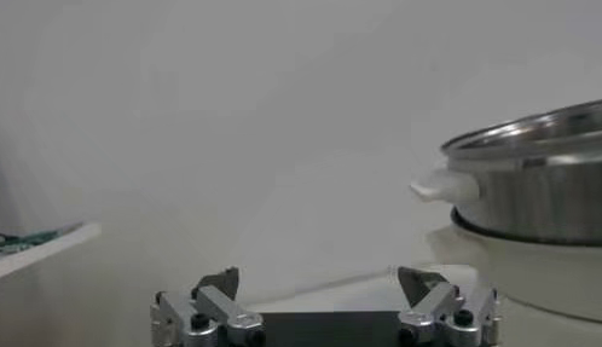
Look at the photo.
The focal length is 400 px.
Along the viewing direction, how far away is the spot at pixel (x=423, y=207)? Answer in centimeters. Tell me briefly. I'd say 66.8 cm.
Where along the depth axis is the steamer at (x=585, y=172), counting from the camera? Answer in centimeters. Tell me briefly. Around 25.0 cm.
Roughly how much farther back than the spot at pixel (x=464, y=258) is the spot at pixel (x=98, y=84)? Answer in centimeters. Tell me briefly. The spot at pixel (x=98, y=84) is 34.5 cm farther back.
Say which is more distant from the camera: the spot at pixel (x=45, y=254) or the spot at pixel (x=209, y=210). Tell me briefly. I'd go with the spot at pixel (x=209, y=210).
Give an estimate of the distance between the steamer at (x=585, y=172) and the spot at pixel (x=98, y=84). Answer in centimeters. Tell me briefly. Somewhere around 71.0 cm.
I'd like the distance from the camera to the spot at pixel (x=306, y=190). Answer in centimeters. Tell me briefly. Its depth is about 68.2 cm.
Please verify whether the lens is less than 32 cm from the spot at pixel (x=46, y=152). no
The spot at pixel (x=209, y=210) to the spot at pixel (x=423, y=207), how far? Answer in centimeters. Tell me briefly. It comes to 36.9 cm.
